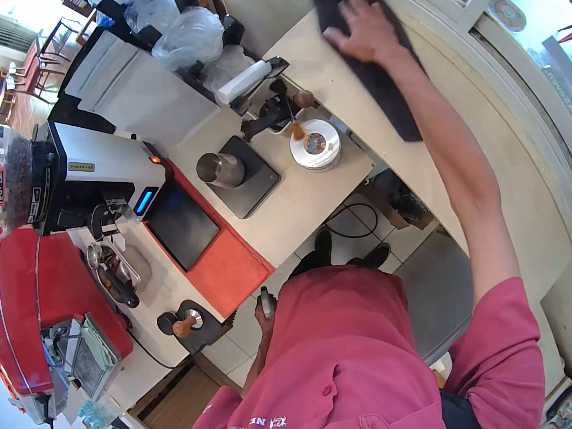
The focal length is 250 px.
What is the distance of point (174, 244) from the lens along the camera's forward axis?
0.59 meters

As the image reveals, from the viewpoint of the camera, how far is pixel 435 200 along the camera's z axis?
14.68 inches

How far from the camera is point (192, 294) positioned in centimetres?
60.9

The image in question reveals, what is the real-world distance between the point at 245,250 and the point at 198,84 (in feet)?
1.21

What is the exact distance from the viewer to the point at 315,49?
1.269ft

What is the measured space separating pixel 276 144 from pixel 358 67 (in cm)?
24.5

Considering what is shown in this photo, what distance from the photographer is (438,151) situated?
0.903 feet

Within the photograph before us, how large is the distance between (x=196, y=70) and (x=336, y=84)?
0.844 ft

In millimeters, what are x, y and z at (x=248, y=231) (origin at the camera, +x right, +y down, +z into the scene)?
(-84, 38, 561)

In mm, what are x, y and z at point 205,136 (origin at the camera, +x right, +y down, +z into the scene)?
(-190, -182, 551)

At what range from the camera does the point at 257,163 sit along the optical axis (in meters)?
0.54

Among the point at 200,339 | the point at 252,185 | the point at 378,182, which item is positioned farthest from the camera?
the point at 378,182

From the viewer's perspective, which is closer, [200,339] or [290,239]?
[290,239]

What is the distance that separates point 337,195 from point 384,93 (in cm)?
23.8

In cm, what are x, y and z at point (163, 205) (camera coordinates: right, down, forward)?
(-31.1, -2.4, 58.9)

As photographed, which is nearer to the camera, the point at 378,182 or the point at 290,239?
the point at 290,239

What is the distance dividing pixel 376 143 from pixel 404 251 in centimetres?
115.0

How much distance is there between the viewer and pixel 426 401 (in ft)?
0.51

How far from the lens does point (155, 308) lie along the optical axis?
651mm

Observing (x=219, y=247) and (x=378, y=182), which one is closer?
(x=219, y=247)

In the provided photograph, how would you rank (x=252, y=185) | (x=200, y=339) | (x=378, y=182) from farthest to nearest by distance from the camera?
(x=378, y=182)
(x=200, y=339)
(x=252, y=185)

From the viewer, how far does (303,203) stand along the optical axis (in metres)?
0.54

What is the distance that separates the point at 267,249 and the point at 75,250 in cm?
72.8
